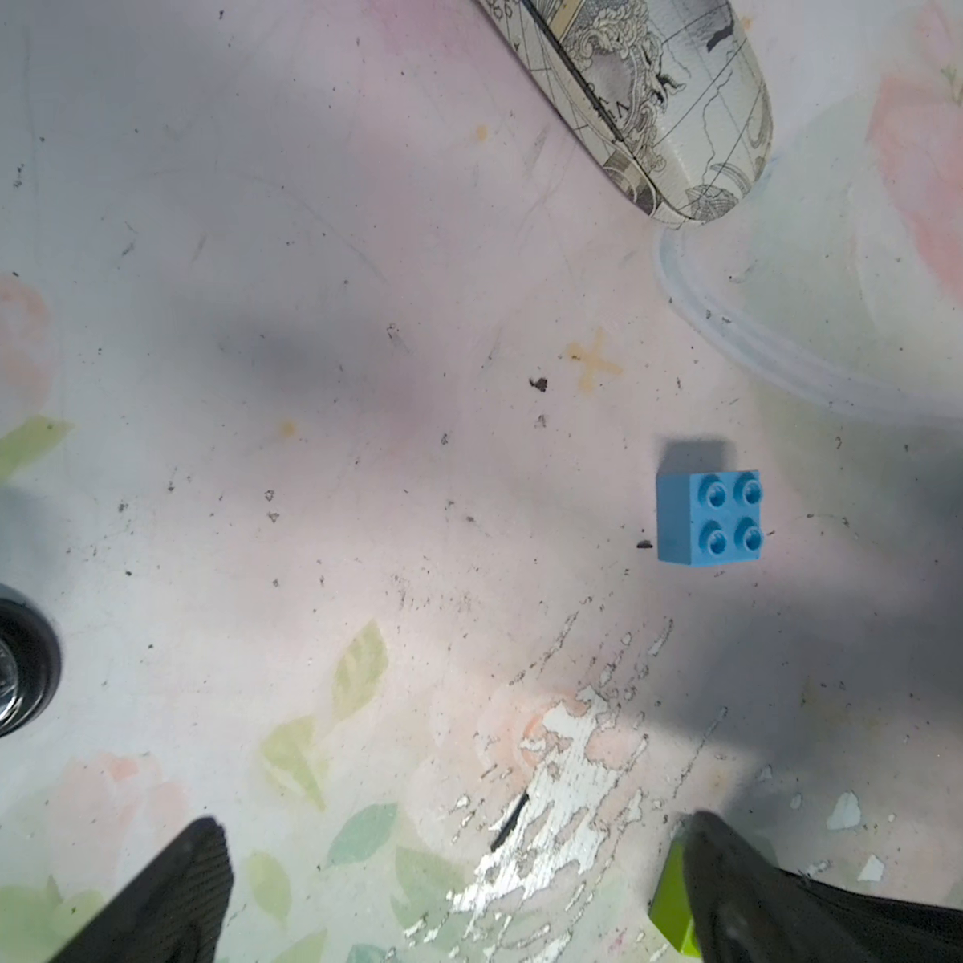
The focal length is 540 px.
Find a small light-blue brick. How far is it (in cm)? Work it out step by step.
Position in the image: (703, 523)
Endpoints: (657, 521), (759, 517)
Apparent size = √((759 − 657)² + (521 − 517)²) = 102 px
Actual size ≈ 3.7 cm
Distance = focal length × actual size ÷ apparent size = 540 × 3.7 ÷ 102 = 19.6 cm
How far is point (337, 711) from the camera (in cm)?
18.2
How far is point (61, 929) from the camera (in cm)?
16.1
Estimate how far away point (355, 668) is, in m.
0.183
